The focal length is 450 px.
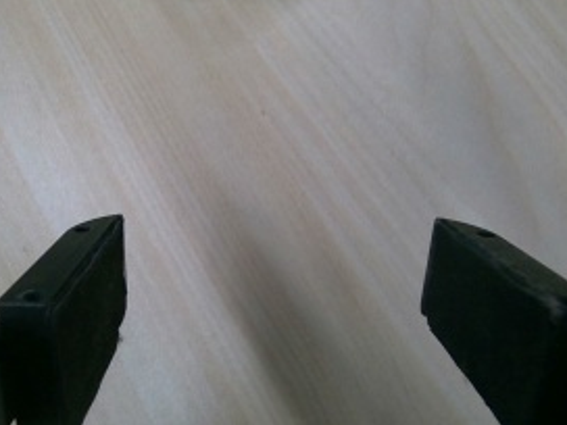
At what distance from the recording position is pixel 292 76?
154 mm

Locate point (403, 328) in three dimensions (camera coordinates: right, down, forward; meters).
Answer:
(0.037, 0.036, 0.146)

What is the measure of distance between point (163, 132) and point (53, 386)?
0.103 m

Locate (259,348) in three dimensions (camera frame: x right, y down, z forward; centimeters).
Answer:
(-0.8, 4.3, 14.4)

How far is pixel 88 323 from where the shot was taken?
0.236 ft

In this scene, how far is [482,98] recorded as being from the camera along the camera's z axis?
0.154 metres

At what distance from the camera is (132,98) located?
0.152 m

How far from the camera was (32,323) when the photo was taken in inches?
2.36

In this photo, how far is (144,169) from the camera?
0.150 meters

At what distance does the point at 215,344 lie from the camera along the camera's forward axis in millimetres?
144

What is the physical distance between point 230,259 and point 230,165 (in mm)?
31

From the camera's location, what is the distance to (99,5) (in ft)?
0.512

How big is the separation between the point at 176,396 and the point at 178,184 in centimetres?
6.9

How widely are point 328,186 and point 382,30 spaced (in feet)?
0.185

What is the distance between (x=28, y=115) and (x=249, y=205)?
85 mm

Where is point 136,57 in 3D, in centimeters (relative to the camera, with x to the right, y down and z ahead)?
(-5.2, -5.5, 15.4)

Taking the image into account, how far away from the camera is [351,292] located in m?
0.147
